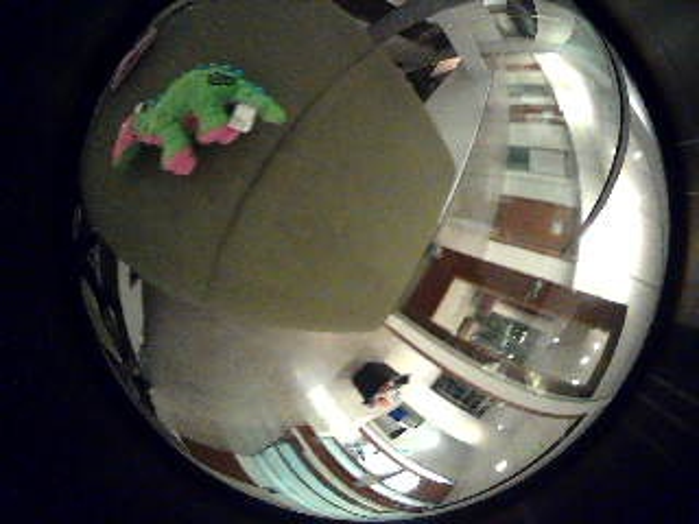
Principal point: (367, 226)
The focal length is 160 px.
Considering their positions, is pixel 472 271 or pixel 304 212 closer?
pixel 304 212

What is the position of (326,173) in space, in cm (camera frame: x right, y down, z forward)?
(-8.5, -9.6, 30.6)

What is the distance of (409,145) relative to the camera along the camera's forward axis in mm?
435

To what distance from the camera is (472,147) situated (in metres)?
1.905

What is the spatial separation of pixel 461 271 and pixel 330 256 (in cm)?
142.8

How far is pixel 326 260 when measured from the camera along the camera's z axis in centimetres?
34.7

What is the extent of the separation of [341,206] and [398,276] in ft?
1.058

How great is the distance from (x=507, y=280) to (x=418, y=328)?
0.860 metres

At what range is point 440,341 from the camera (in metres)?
1.045

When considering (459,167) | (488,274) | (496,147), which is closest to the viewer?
(488,274)

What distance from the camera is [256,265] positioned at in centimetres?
25.6

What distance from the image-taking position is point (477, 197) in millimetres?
1702

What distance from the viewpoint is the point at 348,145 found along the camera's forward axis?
32.0cm

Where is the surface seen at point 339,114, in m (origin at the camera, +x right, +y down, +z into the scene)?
(-0.062, -0.219, 0.292)

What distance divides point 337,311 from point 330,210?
0.879 feet

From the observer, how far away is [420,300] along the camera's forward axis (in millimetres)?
1411

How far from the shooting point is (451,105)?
257.4 centimetres

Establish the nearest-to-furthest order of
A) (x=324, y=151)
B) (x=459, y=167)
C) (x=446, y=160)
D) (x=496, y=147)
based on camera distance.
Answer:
(x=324, y=151) < (x=446, y=160) < (x=459, y=167) < (x=496, y=147)

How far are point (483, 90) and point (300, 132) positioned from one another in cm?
410.0

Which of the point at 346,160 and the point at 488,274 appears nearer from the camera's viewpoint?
the point at 346,160

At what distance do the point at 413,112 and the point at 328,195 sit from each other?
0.360m

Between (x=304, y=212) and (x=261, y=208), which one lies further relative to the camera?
(x=304, y=212)

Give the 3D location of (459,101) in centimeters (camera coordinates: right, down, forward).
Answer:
(176.8, -240.3, 249.9)
